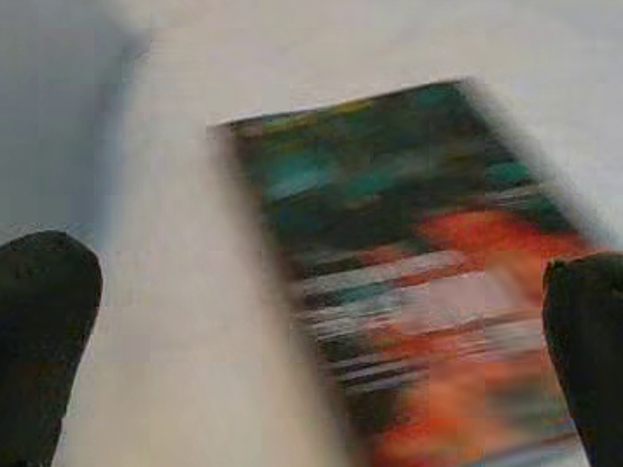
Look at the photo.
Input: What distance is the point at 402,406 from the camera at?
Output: 0.268 m.
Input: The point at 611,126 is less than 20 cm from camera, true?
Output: No.
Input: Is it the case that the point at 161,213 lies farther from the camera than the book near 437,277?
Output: Yes.
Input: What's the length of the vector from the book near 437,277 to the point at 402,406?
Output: 0.063 m.
